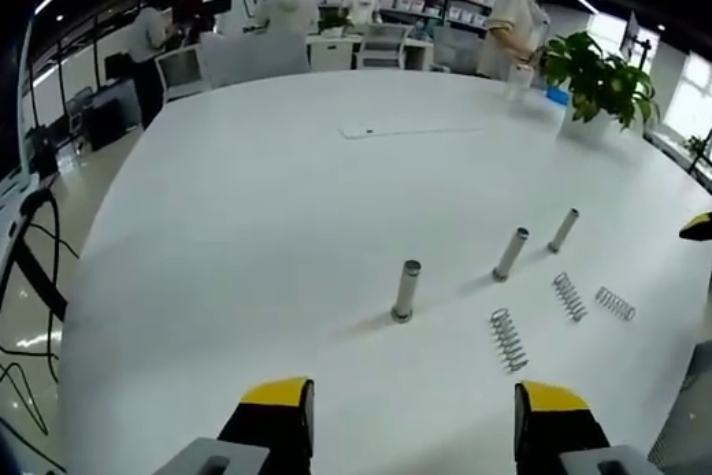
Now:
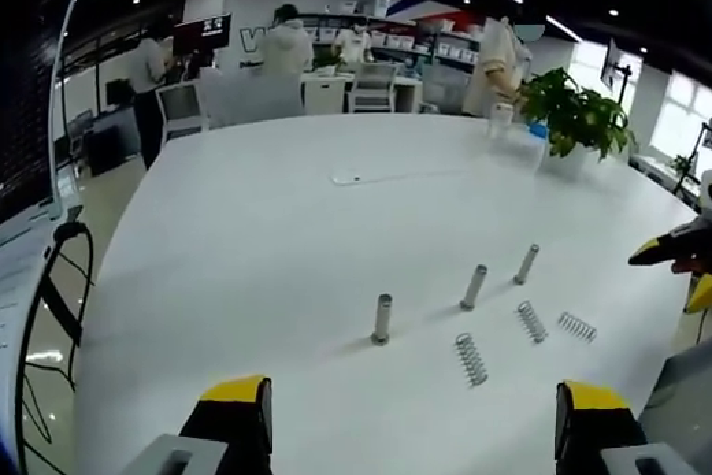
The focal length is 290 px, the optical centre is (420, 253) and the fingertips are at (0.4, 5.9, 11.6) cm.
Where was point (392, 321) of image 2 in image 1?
[417, 293]
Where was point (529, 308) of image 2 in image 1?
[566, 281]
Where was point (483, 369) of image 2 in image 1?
[522, 353]
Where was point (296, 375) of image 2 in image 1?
[315, 360]
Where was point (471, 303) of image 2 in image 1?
[505, 272]
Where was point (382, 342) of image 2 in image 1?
[404, 319]
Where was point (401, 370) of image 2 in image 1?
[430, 351]
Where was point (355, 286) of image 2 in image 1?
[371, 251]
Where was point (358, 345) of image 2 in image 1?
[377, 322]
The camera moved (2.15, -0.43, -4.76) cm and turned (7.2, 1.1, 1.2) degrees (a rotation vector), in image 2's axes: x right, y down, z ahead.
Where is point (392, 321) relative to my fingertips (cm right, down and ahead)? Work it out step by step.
Same point in image 1: (417, 293)
Lens distortion: small
Without the rotation = (417, 293) rotated by (-7.2, -1.1, -1.2) degrees = (413, 331)
Parallax in x = 413 - 392 = 21 px
Pixels from centre = 413 - 420 = -7 px
Depth = (focal length * move right - pixels from centre * move ahead) / parallax = (290 * 2.15 - (-7) * (-4.76)) / 21 = (623.5 - 33.32) / 21 = 590.18 / 21 = 28.1 cm
Right of the camera = (x - centre x) * depth / focal length = (392 - 420) * 28.1 / 290 = -2.7 cm
Down from the camera = (y - centre y) * depth / focal length = (321 - 253) * 28.1 / 290 = 6.6 cm
Offset = (right, down, depth) - fingertips = (-2.7, 6.6, 28.1) - (0.4, 5.9, 11.6) = (-3.1, 0.7, 16.5) cm
Between the fingers? no
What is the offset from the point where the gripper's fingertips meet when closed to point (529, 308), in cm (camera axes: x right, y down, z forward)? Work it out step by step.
Same point in image 1: (566, 281)
Lens distortion: too large to triangulate
Estimated depth ≈ 33.5 cm
Right of the camera ≈ 13.4 cm
Down from the camera ≈ 6.8 cm
Offset = (right, down, depth) - fingertips = (13.4, 6.8, 33.5) - (0.4, 5.9, 11.6) = (13.0, 0.9, 21.9) cm
Between the fingers? no
